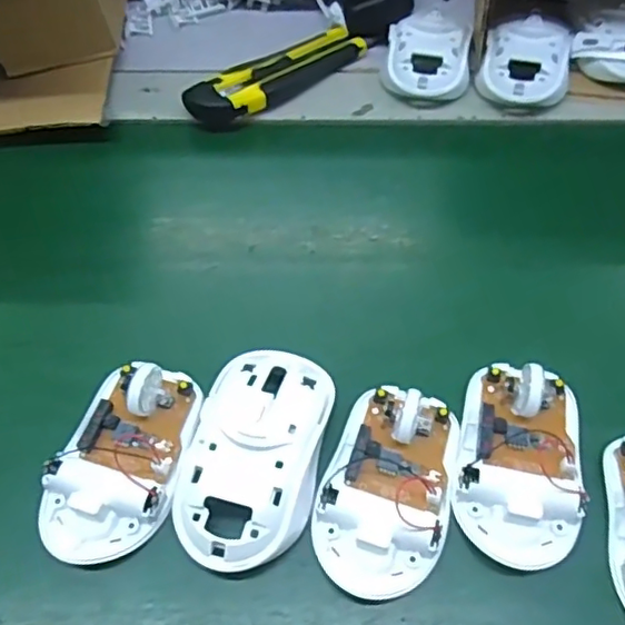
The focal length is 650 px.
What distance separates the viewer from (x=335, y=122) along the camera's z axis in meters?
0.440

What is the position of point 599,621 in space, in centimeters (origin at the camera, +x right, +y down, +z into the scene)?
(12.1, 13.0, 27.2)

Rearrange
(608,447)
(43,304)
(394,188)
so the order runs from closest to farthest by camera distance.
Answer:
(608,447), (43,304), (394,188)

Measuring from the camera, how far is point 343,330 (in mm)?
352

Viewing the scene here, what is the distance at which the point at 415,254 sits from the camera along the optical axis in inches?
15.07

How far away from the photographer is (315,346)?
13.60 inches

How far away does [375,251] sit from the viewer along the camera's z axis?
38.0cm

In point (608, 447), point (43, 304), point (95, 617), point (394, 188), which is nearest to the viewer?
point (95, 617)

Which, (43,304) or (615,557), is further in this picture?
(43,304)

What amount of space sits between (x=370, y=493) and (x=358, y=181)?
21.2 cm

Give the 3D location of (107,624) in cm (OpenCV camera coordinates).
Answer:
(-8.7, 13.2, 27.3)

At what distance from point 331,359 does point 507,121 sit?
0.733ft

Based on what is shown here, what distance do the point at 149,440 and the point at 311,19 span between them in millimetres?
347

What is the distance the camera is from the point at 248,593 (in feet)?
0.915

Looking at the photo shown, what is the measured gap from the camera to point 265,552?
0.274 m

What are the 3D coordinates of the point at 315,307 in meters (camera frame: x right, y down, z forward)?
(0.002, -0.003, 0.359)

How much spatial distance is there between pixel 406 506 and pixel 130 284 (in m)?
0.195

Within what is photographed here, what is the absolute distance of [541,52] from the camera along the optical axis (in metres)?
0.429

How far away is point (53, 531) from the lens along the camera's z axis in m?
0.287

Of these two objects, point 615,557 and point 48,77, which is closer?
point 615,557

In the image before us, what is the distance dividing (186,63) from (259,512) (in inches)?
13.38

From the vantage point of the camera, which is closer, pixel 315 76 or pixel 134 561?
pixel 134 561

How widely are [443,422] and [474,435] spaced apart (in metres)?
0.016
